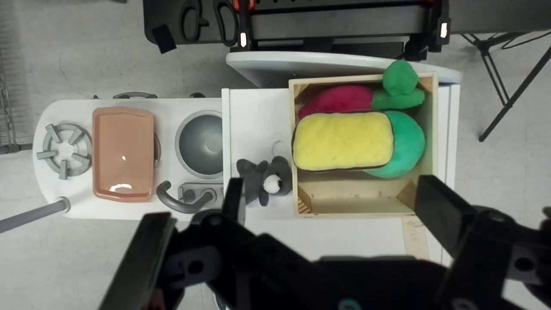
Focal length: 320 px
Input: What depth does the camera see the rounded green soft toy @ (408, 144) at?
Output: ~27.9cm
Input: What depth does the camera see point (140, 292) at?
Output: ~8.1cm
Input: What depth does the camera see point (506, 201) at?
Output: ~112.1cm
Input: What depth does the camera see point (57, 116) at?
Output: ~75.8cm
